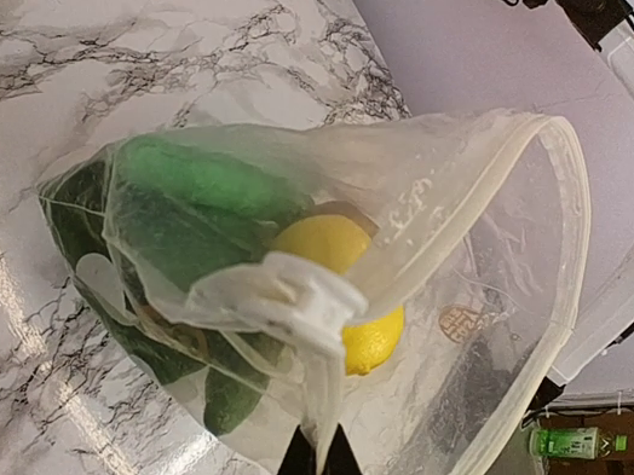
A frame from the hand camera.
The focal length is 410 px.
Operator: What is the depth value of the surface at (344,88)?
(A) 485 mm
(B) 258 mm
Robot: A
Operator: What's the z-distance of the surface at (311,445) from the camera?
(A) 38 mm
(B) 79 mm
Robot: B
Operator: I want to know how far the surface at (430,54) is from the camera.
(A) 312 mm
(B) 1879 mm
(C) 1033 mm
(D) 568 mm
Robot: D
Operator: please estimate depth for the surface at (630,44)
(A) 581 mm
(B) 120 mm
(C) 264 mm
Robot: C
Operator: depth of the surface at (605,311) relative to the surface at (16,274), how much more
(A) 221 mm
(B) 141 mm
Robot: B
